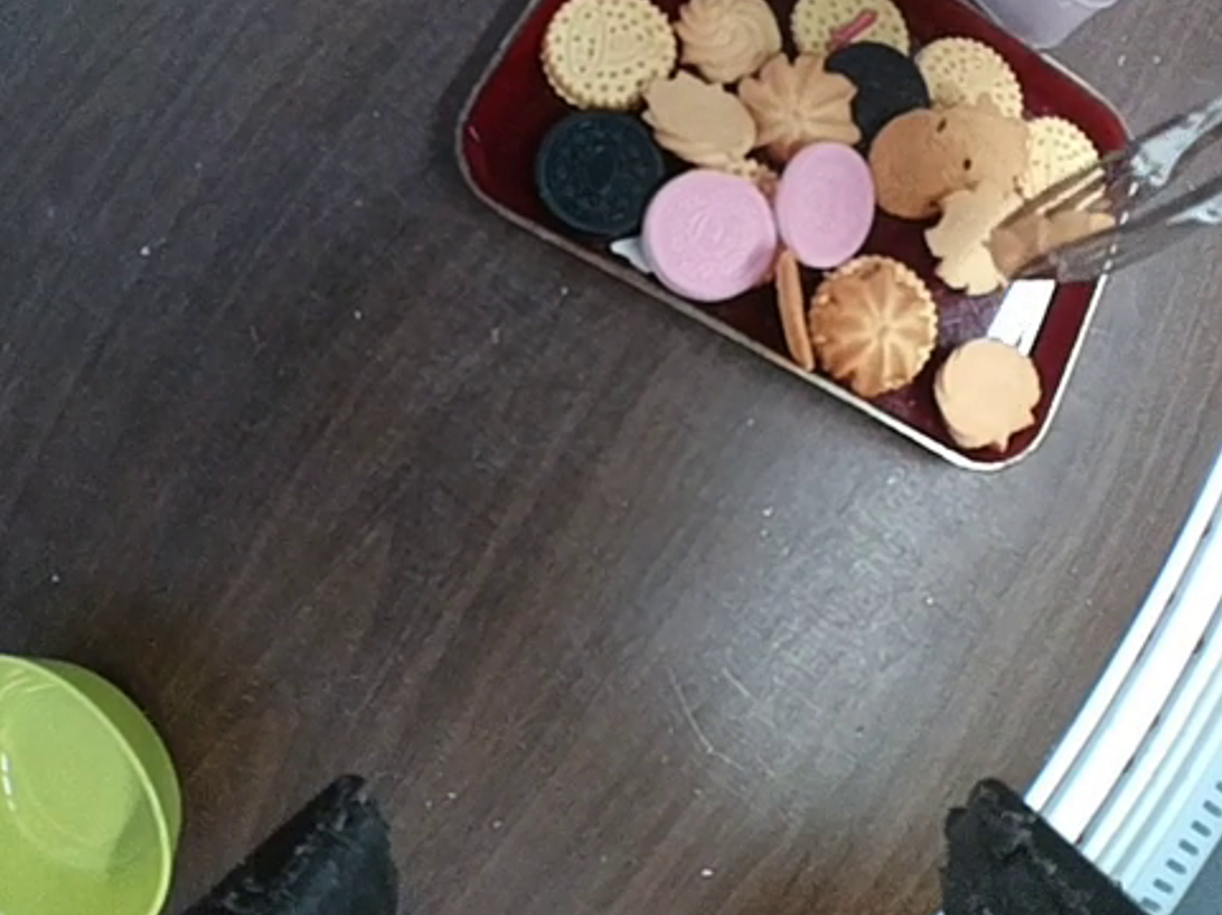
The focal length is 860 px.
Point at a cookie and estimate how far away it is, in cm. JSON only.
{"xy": [613, 44], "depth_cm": 28.9}
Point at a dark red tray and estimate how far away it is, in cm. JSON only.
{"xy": [511, 110], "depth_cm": 29.0}
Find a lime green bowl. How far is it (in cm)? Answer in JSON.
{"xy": [47, 789], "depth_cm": 24.7}
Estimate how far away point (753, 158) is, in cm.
29.9
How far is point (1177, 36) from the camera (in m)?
0.340
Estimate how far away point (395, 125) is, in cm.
29.3
